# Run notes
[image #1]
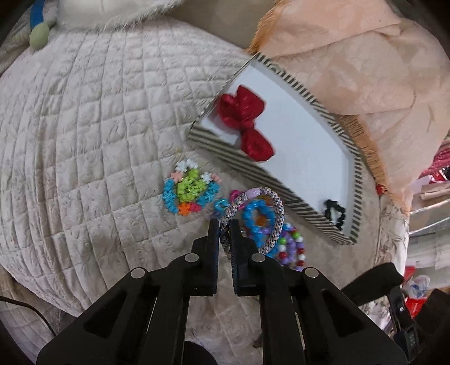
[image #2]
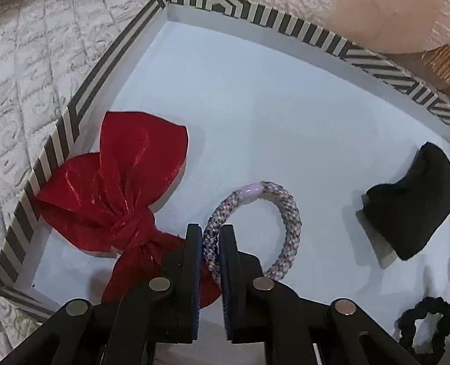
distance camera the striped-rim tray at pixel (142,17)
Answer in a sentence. The camera depth at the striped-rim tray at pixel (142,17) is 14.7 centimeters.
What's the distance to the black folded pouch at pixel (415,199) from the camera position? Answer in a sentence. In this image, the depth of the black folded pouch at pixel (415,199) is roughly 13.8 centimeters.
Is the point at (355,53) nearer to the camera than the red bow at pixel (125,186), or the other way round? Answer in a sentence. Of the red bow at pixel (125,186) and the point at (355,53), the shallower in depth is the red bow at pixel (125,186).
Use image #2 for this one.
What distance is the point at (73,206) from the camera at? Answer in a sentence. The z-distance from the camera to the point at (73,206) is 10.4 centimeters.
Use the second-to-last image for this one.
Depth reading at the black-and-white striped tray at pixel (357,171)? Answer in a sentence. The black-and-white striped tray at pixel (357,171) sits 30.8 centimeters from the camera.
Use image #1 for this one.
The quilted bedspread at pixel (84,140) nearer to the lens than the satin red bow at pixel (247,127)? Yes.
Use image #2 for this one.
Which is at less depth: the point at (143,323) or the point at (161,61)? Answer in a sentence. Checking the point at (143,323) against the point at (161,61), the one with less depth is the point at (143,323).
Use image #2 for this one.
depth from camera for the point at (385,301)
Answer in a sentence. The range from the camera to the point at (385,301) is 14.3 centimeters.
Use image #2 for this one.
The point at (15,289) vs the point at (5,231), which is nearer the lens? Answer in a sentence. Looking at the point at (15,289) and the point at (5,231), what sits nearer the lens is the point at (15,289).
